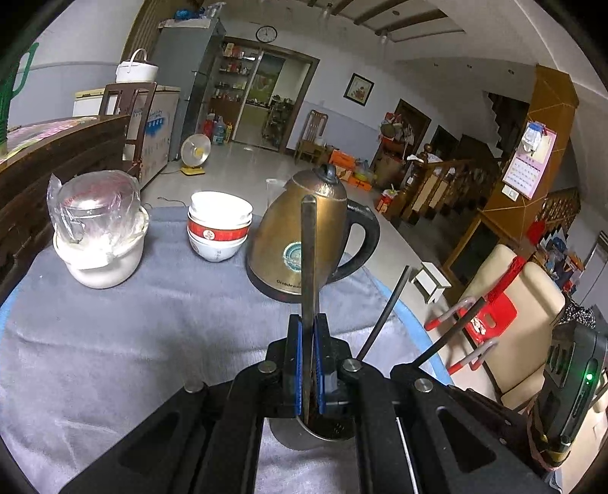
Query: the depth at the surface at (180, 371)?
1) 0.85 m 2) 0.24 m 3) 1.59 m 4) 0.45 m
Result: 2)
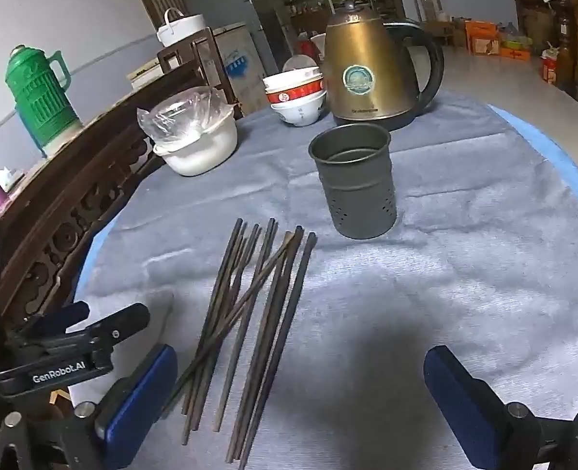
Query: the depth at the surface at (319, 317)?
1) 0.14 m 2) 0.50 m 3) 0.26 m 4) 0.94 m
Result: 3)
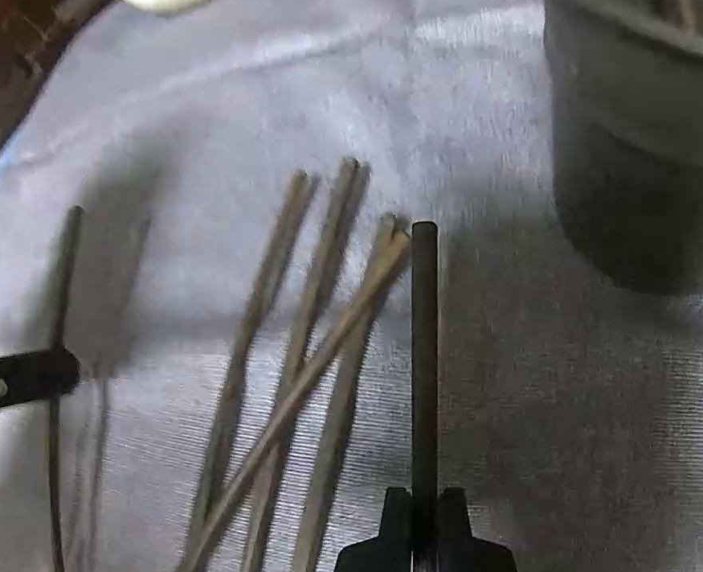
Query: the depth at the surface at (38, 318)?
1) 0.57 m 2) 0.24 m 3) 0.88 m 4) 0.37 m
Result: 2)
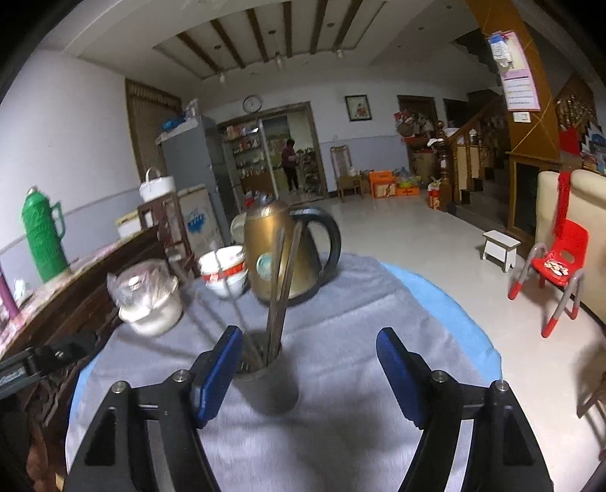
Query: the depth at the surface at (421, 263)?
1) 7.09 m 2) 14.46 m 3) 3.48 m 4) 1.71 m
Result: 4)
